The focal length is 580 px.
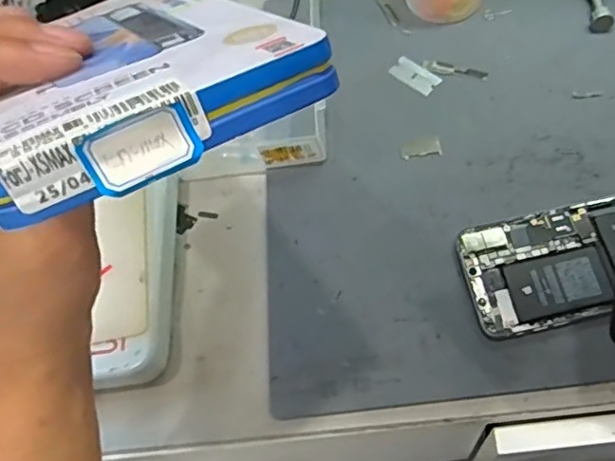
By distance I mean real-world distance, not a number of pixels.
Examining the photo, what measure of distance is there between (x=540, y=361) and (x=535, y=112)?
19.1 centimetres

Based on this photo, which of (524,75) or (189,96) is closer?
(189,96)

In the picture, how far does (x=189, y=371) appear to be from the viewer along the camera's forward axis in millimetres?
367

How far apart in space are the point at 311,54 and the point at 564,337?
0.799ft

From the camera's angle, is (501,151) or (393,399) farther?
(501,151)

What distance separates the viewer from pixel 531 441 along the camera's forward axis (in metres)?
0.329

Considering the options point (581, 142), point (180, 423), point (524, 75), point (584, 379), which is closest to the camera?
point (584, 379)

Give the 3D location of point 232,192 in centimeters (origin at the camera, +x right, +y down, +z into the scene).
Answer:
(-5.0, -2.6, 42.7)

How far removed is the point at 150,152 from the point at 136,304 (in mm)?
224

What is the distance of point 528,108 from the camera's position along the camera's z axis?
41.6 centimetres

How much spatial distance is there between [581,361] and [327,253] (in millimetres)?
172

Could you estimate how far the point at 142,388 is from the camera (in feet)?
1.198

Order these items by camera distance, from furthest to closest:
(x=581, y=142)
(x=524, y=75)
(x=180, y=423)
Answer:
(x=524, y=75), (x=581, y=142), (x=180, y=423)

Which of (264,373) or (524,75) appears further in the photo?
(524,75)

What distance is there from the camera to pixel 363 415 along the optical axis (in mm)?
332

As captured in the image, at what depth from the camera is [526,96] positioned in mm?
422

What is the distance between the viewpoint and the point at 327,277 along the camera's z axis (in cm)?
37.5

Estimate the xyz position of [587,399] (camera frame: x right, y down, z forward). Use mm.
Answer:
(164, 99, 315)

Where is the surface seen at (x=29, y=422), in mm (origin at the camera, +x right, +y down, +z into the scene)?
(-103, 73, 233)

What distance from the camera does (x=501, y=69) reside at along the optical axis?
437 mm

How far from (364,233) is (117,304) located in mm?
157

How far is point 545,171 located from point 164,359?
0.277 m

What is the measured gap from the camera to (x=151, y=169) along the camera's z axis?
0.160m
